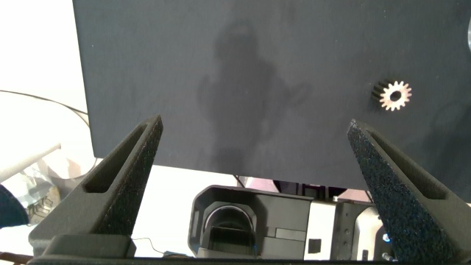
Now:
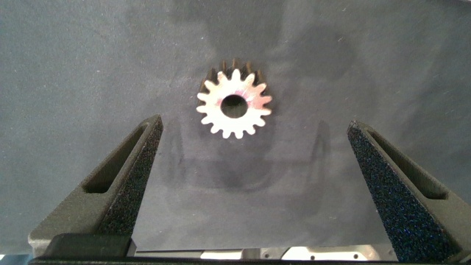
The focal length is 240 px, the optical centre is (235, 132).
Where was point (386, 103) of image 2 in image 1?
[451, 108]
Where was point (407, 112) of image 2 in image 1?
[460, 115]
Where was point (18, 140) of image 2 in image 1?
[277, 100]
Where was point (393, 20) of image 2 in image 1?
[460, 72]
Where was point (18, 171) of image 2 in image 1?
[265, 117]
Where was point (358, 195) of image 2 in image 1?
[428, 160]
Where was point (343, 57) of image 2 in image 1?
[436, 84]
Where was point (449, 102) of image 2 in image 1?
out of view
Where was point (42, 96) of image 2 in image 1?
[303, 81]
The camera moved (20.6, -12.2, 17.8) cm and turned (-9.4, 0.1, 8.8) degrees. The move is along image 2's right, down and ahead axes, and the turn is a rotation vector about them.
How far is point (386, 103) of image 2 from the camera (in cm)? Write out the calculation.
Same point in image 1: (451, 108)
Lens distortion: small
With the camera's turn undone = (451, 108) rotated by (9.4, -0.1, -8.8) degrees = (450, 33)
Shift in y = 33 - 103 = -70 px
Pixels from centre = 33 - 132 = -99 px
Depth = (focal length * move down - pixels from centre * move ahead) / shift = (240 * (-12.2) - (-99) * 17.8) / (-70) = (-2928 - (-1762.2)) / (-70) = -1165.8 / (-70) = 16.7 cm
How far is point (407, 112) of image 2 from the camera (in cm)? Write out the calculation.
Same point in image 1: (460, 115)
Lens distortion: small
With the camera's turn undone = (460, 115) rotated by (9.4, -0.1, -8.8) degrees = (459, 39)
Shift in y = 39 - 112 = -73 px
Pixels from centre = 39 - 132 = -93 px
Depth = (focal length * move down - pixels from centre * move ahead) / shift = (240 * (-12.2) - (-93) * 17.8) / (-73) = (-2928 - (-1655.4)) / (-73) = -1272.6 / (-73) = 17.4 cm
